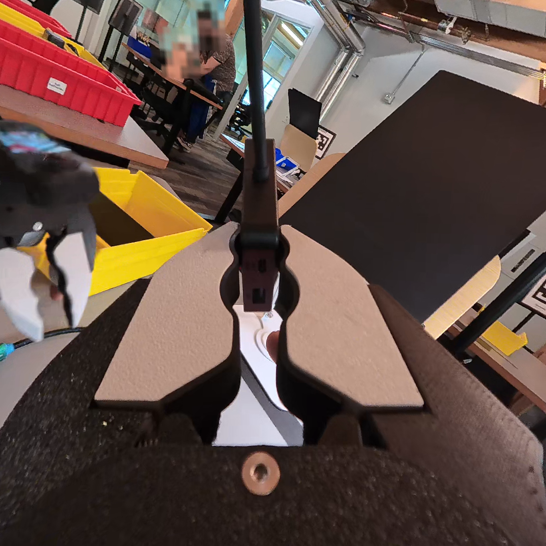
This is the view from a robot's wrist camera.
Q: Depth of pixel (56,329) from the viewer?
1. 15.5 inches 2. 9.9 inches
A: 1
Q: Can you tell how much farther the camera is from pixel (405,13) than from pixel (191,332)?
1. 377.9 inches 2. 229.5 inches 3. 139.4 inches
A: 3
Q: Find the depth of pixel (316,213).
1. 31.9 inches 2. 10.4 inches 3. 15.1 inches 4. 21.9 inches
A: 4
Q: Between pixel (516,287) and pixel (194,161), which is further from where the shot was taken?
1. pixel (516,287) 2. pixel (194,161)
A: 2
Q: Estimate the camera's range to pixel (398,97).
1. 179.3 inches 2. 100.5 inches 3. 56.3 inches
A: 1
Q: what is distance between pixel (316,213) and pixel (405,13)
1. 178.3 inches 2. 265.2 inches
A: 1
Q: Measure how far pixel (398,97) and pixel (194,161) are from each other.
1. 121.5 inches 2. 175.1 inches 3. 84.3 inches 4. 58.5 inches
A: 1
